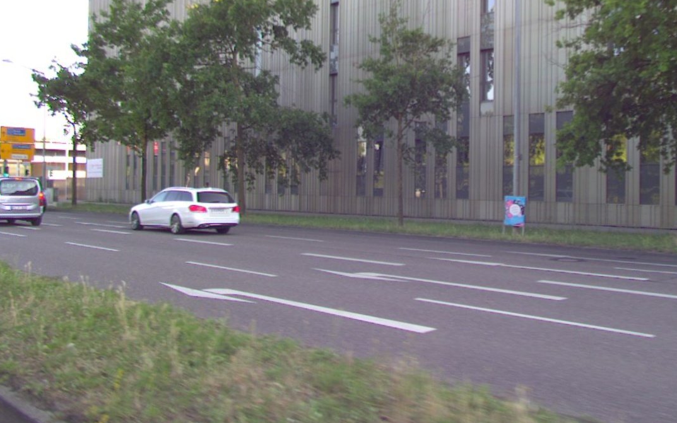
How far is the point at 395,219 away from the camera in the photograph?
26705 mm

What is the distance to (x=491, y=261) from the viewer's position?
13.4m

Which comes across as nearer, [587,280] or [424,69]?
[587,280]

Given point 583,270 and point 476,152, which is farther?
point 476,152

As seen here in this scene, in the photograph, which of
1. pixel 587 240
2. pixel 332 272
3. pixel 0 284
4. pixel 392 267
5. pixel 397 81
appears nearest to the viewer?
pixel 0 284

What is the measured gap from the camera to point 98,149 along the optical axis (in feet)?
191

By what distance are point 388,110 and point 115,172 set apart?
1555 inches

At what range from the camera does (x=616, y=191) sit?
23246 mm

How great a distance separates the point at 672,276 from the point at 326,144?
20.5 metres

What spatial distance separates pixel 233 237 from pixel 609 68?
12.4 meters

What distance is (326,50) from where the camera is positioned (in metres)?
35.6

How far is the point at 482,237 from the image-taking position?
18.4 m

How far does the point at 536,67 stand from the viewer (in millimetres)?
25590

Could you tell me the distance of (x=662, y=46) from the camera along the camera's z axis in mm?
13402

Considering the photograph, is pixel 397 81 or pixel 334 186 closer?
pixel 397 81

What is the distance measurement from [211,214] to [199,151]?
13590 mm

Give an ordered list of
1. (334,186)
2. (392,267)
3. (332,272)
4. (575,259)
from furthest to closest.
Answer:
(334,186) > (575,259) > (392,267) > (332,272)

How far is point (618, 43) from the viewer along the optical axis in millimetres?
14789

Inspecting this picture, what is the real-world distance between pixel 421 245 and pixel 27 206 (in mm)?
15140

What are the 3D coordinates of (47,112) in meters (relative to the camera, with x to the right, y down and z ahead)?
(-20.98, -7.12, 48.27)

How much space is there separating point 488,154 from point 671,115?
813 cm

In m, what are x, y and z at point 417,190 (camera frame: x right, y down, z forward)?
(3.95, -1.02, 30.68)

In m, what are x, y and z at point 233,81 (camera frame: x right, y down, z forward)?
(-4.75, -5.83, 29.17)
